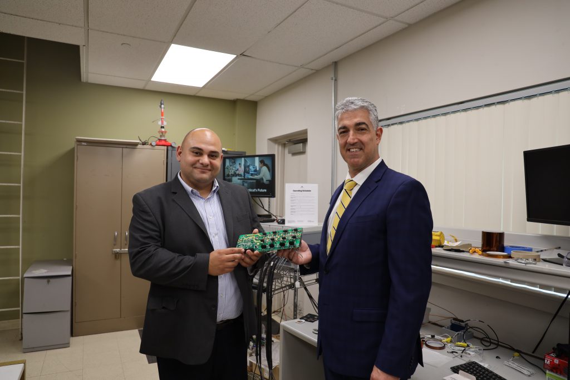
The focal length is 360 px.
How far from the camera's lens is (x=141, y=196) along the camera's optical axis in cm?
154

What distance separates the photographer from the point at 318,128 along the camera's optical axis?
395cm

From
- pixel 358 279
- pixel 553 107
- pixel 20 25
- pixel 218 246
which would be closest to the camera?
pixel 358 279

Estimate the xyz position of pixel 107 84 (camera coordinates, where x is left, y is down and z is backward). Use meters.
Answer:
(2.23, -1.32, -4.52)

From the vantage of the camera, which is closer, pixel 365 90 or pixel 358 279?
pixel 358 279

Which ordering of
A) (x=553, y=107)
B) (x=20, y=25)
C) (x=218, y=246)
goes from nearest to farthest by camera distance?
(x=218, y=246) → (x=553, y=107) → (x=20, y=25)

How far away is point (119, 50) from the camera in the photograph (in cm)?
341

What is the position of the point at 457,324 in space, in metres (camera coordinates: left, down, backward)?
(-1.05, 0.82, -2.19)

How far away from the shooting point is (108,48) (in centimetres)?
336

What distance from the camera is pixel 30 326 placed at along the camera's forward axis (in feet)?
11.2

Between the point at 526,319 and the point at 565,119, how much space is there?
45.1 inches

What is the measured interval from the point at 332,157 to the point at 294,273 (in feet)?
5.56

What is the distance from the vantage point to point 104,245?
3.93m

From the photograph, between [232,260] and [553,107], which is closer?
[232,260]

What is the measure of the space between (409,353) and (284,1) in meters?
2.33

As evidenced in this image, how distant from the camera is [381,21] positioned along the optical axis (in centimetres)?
280

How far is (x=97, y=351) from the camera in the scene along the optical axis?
346 cm

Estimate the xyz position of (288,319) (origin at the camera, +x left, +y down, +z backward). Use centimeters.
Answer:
(-4, 151, -422)

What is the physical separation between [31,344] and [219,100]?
3.60 meters

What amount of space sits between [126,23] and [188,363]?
8.60 ft

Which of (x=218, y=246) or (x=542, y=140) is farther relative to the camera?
(x=542, y=140)

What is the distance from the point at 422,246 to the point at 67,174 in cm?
438

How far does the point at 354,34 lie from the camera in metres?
3.04
